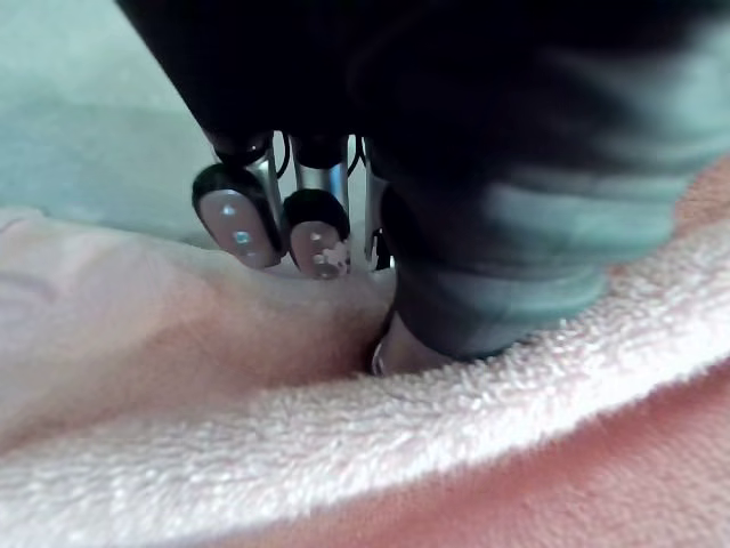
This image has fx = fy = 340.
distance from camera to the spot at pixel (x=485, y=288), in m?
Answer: Roughly 0.075 meters
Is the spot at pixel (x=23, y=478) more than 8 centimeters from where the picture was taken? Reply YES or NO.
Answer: YES
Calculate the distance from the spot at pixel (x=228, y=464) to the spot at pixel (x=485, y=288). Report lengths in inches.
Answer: Roughly 3.5 inches
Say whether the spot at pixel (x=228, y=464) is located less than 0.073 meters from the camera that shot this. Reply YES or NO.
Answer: NO
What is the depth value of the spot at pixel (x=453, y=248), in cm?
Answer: Roughly 6.8 centimeters
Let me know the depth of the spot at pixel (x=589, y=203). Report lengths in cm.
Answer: Roughly 6.0 centimeters
